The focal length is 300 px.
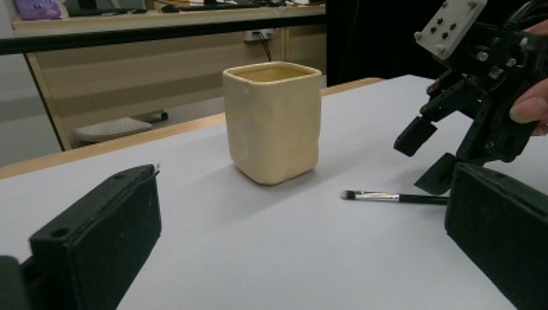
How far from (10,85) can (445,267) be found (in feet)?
4.669

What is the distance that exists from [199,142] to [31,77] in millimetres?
1087

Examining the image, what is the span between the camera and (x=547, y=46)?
0.210m

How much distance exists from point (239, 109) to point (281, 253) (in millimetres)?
137

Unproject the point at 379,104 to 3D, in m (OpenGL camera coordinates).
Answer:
(0.186, 0.089, -0.537)

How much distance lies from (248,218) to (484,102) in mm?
213

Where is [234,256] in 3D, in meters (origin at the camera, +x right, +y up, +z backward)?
(-0.031, -0.078, -0.232)

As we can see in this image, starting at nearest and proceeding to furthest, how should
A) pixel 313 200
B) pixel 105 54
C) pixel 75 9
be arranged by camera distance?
1. pixel 313 200
2. pixel 105 54
3. pixel 75 9

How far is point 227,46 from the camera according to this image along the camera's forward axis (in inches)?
60.33

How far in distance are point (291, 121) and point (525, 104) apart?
17.4cm

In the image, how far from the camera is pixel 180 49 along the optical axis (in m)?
1.407

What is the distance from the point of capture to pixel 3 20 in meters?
1.008

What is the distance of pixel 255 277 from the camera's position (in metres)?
0.214

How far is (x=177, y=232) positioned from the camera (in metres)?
0.257

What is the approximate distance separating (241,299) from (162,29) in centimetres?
106.4

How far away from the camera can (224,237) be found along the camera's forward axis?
0.823ft

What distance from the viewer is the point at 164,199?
30.0cm

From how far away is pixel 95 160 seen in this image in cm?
37.9

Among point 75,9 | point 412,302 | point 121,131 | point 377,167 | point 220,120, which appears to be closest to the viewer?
point 412,302

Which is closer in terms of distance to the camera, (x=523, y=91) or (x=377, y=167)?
(x=523, y=91)

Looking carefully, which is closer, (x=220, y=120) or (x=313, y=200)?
(x=313, y=200)

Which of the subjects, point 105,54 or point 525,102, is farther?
point 105,54

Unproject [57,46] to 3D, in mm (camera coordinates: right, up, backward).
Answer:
(-645, 323, -886)
